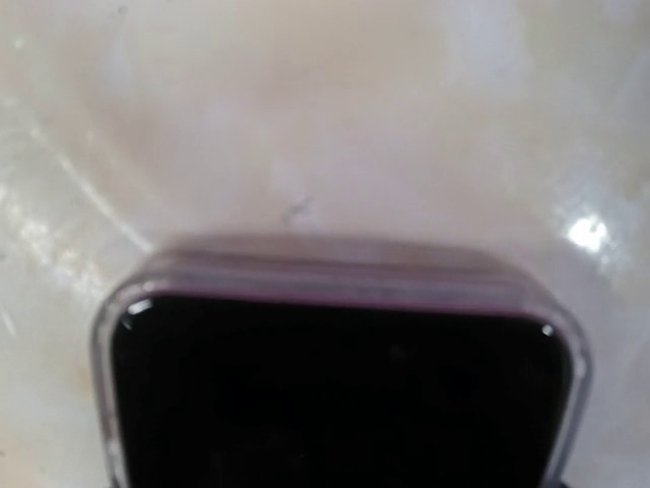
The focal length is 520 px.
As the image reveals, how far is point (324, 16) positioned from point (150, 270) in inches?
1.77

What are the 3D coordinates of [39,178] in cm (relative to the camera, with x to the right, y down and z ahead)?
(-4.4, -1.0, 7.4)

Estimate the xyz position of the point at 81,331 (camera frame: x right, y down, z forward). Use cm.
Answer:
(-4.0, 1.5, 8.1)

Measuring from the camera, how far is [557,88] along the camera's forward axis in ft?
0.229

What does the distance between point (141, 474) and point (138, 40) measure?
7.0cm

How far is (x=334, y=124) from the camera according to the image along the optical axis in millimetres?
72

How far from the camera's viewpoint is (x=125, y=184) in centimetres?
7.4

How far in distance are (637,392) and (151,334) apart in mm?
85

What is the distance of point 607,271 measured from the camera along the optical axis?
7.8cm

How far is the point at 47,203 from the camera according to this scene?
0.075 m

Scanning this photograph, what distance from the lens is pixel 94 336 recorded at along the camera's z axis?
0.082 metres

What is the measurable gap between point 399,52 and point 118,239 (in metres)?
0.050

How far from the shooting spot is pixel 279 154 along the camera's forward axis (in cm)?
7.3

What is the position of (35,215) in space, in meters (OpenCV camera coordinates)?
(-0.045, -0.005, 0.076)

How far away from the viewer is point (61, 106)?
0.233 ft

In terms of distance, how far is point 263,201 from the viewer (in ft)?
0.246

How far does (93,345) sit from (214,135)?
0.134 ft

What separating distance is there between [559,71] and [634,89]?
0.013m
